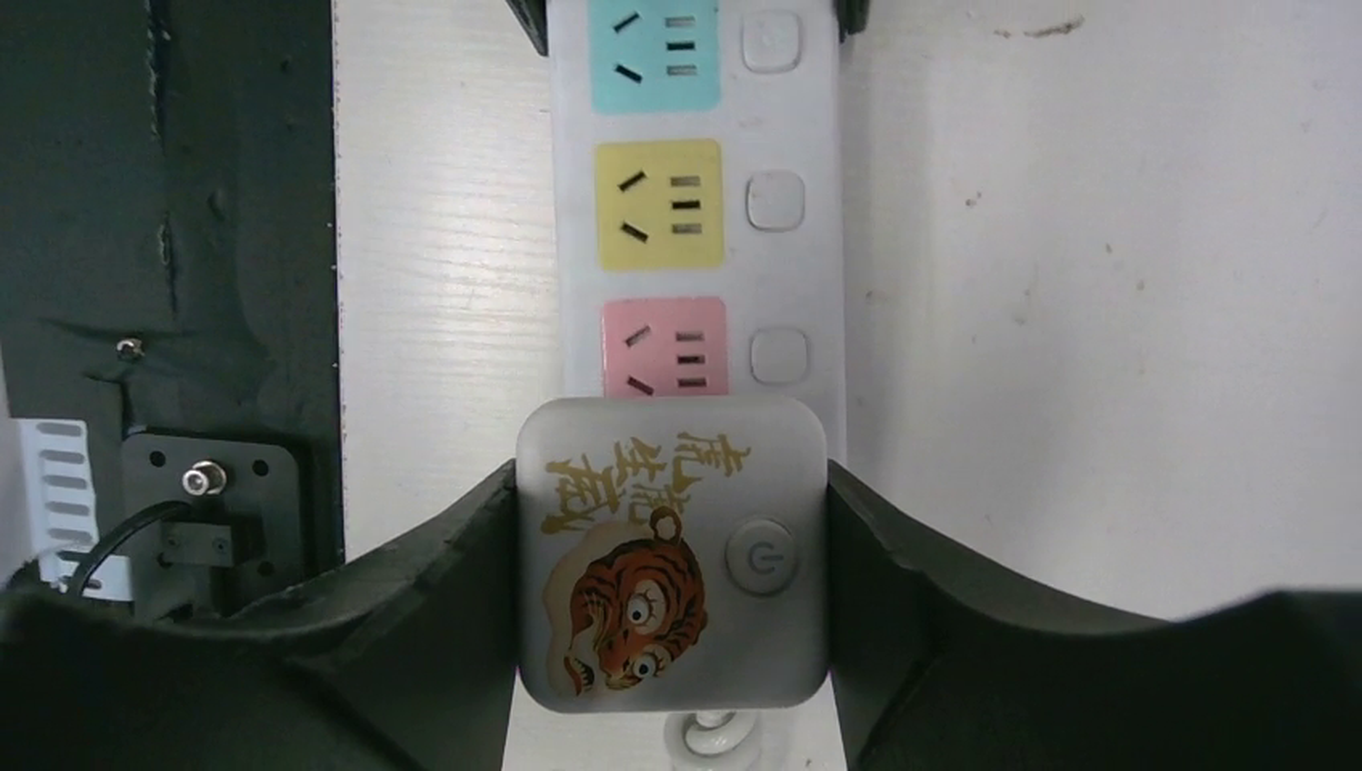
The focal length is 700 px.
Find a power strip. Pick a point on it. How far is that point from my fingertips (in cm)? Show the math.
Where the fingertips would meet: pixel (676, 475), depth ≈ 14.9 cm
Power strip: pixel (697, 121), depth ≈ 19.0 cm
Ahead = object depth - fingertip depth = 19.0 - 14.9 = 4.1 cm
Right of the fingertips ≈ 0.6 cm
Down from the fingertips ≈ -9.2 cm
Distance = sqrt(ahead^2 + right^2 + down^2) = sqrt(4.1^2 + 0.6^2 + (-9.2)^2) = 10.1 cm
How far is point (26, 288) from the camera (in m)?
0.252
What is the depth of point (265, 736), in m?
0.056
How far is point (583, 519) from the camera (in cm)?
12.2
